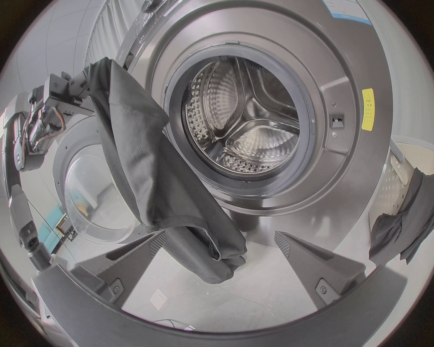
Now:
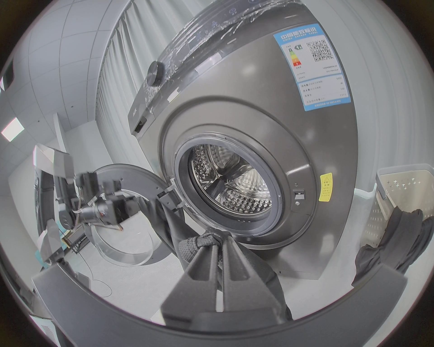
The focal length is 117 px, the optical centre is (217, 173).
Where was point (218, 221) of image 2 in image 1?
[218, 181]
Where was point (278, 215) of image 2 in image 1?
[308, 155]
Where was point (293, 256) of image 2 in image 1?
[313, 222]
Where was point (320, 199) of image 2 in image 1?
[363, 126]
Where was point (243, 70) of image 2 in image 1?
out of view
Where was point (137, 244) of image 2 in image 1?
[120, 217]
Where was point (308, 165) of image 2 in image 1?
[347, 78]
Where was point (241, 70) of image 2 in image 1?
out of view
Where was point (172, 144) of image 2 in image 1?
[163, 76]
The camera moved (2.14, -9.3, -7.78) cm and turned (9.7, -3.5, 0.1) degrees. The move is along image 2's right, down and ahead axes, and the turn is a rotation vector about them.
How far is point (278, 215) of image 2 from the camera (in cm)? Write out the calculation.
Same point in image 1: (308, 155)
Lens distortion: too large to triangulate
Depth by eye ≈ 23.1 cm
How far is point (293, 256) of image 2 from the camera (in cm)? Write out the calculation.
Same point in image 1: (313, 222)
Lens distortion: too large to triangulate
Depth by eye ≈ 26.3 cm
